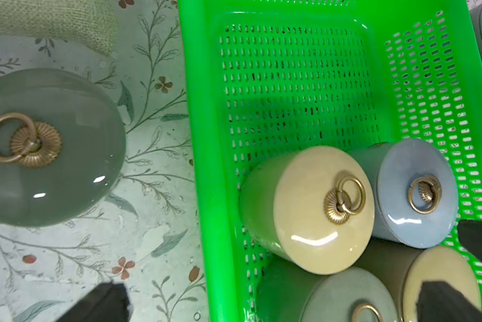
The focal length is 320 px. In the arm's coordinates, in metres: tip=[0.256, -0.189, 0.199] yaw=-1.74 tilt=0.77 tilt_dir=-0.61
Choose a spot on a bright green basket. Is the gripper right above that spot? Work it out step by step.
Bright green basket: at (330, 48)
Where the gripper would land: (220, 250)
Offset right in the image ≈ 0.133 m
Offset up in the image ≈ 0.170 m
Image right, in the arm's axes = (cos(yaw), sin(yaw)) = (cos(-1.74), sin(-1.74)) = (-0.168, -0.986)
Image up, in the arm's axes = (-sin(yaw), cos(yaw)) = (0.986, -0.168)
Move = offset right · image right + offset up · image up = 0.133 · (-0.168, -0.986) + 0.170 · (0.986, -0.168) = (0.145, -0.160) m
Target = tip + move = (0.256, -0.189) + (0.145, -0.160) = (0.401, -0.349) m
Length of the move = √(0.145² + (-0.160)²) = 0.216 m
Lined up (within 0.02 m)? 0.216 ≥ 0.02, so no
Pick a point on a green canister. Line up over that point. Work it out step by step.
Green canister: at (330, 318)
Where the gripper would land: (220, 250)
Offset right in the image ≈ 0.072 m
Offset up in the image ≈ -0.043 m
Image right, in the arm's axes = (cos(yaw), sin(yaw)) = (cos(-1.74), sin(-1.74)) = (-0.168, -0.986)
Image up, in the arm's axes = (-sin(yaw), cos(yaw)) = (0.986, -0.168)
Move = offset right · image right + offset up · image up = 0.072 · (-0.168, -0.986) + (-0.043) · (0.986, -0.168) = (-0.054, -0.064) m
Target = tip + move = (0.256, -0.189) + (-0.054, -0.064) = (0.202, -0.253) m
Length of the move = √((-0.054)² + (-0.064)²) = 0.084 m
Lined up to begin with (within 0.02 m)? 0.084 ≥ 0.02, so no
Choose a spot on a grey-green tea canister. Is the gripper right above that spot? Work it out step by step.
Grey-green tea canister: at (37, 179)
Where the gripper would land: (220, 250)
Offset right in the image ≈ -0.090 m
Offset up in the image ≈ 0.034 m
Image right, in the arm's axes = (cos(yaw), sin(yaw)) = (cos(-1.74), sin(-1.74)) = (-0.168, -0.986)
Image up, in the arm's axes = (-sin(yaw), cos(yaw)) = (0.986, -0.168)
Move = offset right · image right + offset up · image up = -0.090 · (-0.168, -0.986) + 0.034 · (0.986, -0.168) = (0.049, 0.083) m
Target = tip + move = (0.256, -0.189) + (0.049, 0.083) = (0.305, -0.106) m
Length of the move = √(0.049² + 0.083²) = 0.096 m
Lined up (within 0.02 m)? 0.096 ≥ 0.02, so no
